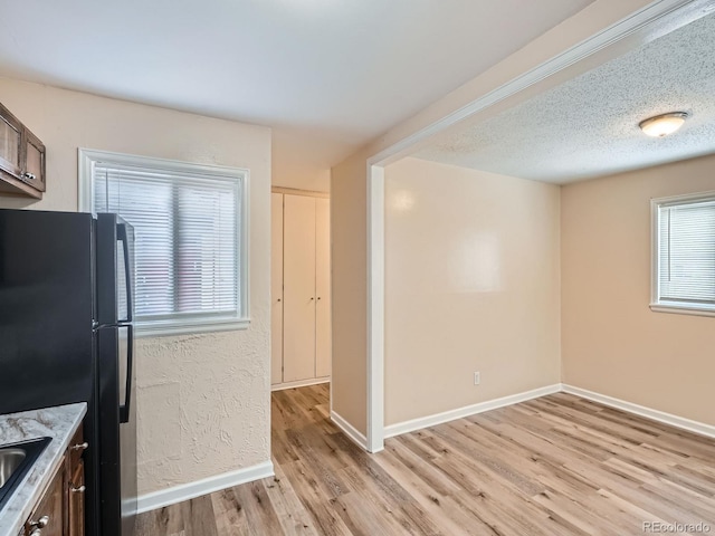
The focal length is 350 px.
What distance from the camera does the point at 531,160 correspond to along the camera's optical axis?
10.8ft

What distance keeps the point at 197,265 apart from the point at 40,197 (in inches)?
34.1

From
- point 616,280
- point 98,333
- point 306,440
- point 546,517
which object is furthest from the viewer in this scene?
point 616,280

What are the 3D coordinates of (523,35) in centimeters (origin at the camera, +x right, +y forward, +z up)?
(72, 153, 101)

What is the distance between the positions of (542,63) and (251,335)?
229 centimetres

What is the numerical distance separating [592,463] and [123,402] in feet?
10.5

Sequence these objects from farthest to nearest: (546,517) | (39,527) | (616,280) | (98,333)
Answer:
(616,280) > (546,517) > (98,333) > (39,527)

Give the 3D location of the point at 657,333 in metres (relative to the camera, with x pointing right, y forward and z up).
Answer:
(2.97, 3.47, -0.65)

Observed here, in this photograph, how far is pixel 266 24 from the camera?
4.78 feet

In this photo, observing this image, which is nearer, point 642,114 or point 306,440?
point 642,114

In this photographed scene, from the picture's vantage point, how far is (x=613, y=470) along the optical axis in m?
2.60

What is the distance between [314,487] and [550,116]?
2.98 metres

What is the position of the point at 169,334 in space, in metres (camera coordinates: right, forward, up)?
(-1.20, 2.24, -0.42)

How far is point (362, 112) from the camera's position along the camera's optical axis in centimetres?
231

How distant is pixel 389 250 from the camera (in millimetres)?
3133

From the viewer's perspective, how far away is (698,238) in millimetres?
3262

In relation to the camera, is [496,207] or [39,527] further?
[496,207]

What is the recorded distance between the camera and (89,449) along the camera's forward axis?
60.4 inches

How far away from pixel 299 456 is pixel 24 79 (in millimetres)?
3002

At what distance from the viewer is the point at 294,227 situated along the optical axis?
4535 mm

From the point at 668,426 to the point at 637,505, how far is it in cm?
164

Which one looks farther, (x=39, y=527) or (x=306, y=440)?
(x=306, y=440)

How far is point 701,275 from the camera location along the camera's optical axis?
325 centimetres
